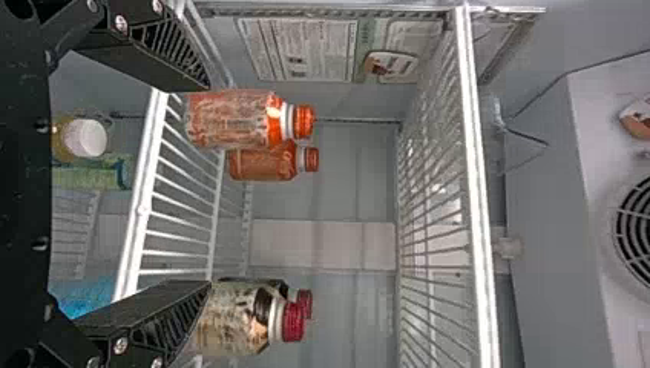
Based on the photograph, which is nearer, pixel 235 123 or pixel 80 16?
pixel 80 16

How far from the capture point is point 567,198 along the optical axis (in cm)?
44.4

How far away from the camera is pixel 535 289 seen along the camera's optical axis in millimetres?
502

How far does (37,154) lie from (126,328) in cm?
6.4

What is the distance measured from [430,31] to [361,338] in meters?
0.488

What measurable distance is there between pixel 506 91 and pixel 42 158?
0.569 m

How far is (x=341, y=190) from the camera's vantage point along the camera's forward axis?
636 mm

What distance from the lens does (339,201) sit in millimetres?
632

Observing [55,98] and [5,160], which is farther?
[55,98]

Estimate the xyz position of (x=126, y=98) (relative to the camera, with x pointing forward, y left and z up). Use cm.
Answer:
(57.9, 35.7, 14.7)

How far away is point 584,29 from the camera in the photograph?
1.240ft

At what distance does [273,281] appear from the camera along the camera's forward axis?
1.452 ft

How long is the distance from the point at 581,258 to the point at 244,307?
411 millimetres

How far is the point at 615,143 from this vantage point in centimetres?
41.3

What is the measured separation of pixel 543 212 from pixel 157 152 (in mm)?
517

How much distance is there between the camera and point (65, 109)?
1.946 feet

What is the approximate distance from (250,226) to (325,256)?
0.480 feet

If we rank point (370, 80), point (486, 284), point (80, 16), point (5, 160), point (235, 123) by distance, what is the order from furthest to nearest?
point (370, 80) → point (235, 123) → point (486, 284) → point (80, 16) → point (5, 160)

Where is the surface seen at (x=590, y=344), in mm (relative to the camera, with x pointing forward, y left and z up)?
(398, -314, -195)

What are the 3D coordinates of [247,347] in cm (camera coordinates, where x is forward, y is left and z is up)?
(30.3, 7.6, -15.1)

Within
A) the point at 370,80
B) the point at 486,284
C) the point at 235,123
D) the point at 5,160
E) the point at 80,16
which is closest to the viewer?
the point at 5,160

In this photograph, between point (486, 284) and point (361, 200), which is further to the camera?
point (361, 200)

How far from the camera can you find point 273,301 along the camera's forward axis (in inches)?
12.66
